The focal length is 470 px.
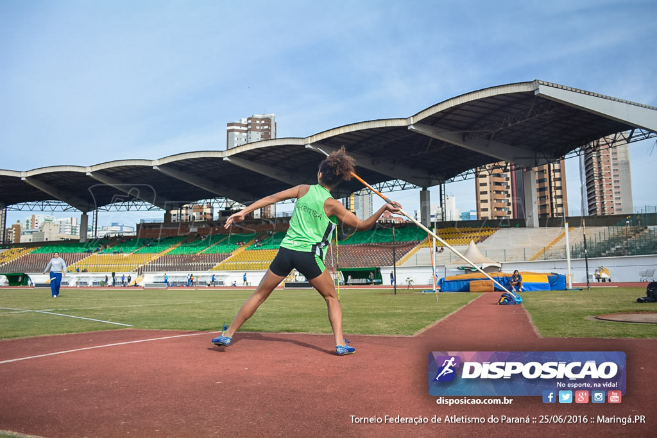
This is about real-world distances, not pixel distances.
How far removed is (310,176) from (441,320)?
4179 centimetres

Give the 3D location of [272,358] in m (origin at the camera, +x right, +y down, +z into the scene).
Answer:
(-0.63, 1.57, 5.23)

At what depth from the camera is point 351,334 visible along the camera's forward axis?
23.7ft

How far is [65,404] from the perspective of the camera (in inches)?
141

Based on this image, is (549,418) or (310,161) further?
(310,161)

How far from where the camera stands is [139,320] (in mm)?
10047

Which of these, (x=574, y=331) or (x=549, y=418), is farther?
(x=574, y=331)

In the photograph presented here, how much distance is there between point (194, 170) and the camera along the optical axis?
162ft

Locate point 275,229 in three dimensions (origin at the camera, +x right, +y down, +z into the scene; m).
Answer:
(-6.67, 1.38, 58.78)

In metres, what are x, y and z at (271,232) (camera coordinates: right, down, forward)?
(-7.08, 1.66, 57.50)

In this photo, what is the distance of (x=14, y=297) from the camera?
2094 cm

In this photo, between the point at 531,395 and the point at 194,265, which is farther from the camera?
the point at 194,265

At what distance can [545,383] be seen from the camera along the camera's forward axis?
3.13 metres

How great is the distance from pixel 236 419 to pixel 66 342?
4638 mm

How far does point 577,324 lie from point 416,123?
1126 inches

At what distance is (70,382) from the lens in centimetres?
424

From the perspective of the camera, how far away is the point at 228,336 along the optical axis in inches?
224

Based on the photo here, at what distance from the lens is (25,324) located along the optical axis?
9.12 metres

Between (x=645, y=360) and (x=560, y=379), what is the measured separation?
83.2 inches

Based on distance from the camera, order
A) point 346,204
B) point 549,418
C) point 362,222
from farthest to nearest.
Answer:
point 346,204, point 362,222, point 549,418

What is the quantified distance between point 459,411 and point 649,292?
38.7 feet

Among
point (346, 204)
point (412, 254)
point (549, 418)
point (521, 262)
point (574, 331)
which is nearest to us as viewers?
point (549, 418)

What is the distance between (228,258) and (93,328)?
42.5 m
